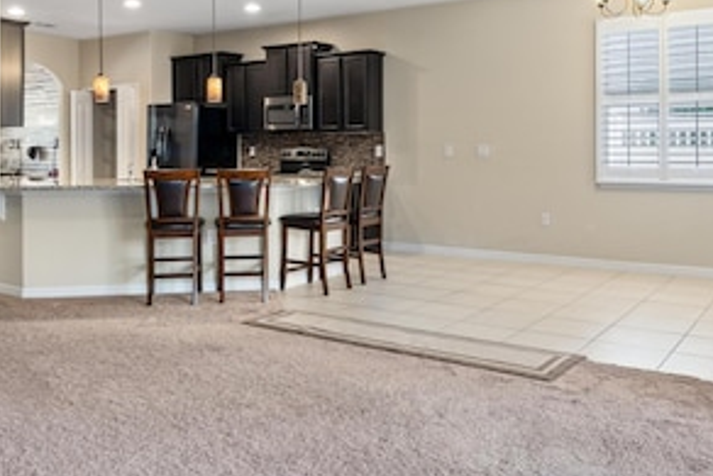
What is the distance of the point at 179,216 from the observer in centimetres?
525

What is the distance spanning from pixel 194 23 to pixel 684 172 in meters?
5.80

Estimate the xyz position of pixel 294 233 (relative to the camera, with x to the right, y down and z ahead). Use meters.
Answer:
(-0.52, -0.06, 6.26)

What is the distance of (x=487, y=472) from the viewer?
2660mm

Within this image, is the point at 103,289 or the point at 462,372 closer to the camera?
the point at 462,372

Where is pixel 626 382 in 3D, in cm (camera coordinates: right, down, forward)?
(126, 65, 361)

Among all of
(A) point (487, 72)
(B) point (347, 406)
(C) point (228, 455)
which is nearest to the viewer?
(C) point (228, 455)

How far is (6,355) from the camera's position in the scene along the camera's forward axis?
4.09 metres

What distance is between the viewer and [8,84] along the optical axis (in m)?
7.02

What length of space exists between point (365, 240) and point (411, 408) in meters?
3.22

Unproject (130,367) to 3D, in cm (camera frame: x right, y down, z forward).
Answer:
(-114, 63, 385)

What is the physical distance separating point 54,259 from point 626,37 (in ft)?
16.6

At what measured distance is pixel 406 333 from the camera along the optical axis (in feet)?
14.8

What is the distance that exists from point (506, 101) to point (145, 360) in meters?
4.51

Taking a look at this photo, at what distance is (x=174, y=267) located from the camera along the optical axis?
228 inches

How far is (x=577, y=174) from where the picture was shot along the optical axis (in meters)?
6.81

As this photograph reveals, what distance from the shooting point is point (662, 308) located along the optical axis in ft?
16.9

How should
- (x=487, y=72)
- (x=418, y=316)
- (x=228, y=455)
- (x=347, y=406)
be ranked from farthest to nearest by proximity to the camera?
1. (x=487, y=72)
2. (x=418, y=316)
3. (x=347, y=406)
4. (x=228, y=455)

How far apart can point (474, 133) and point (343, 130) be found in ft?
5.07

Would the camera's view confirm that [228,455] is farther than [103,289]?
No

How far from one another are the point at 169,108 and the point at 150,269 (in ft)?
13.9

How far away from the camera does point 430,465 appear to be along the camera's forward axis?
8.91 feet

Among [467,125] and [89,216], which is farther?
[467,125]
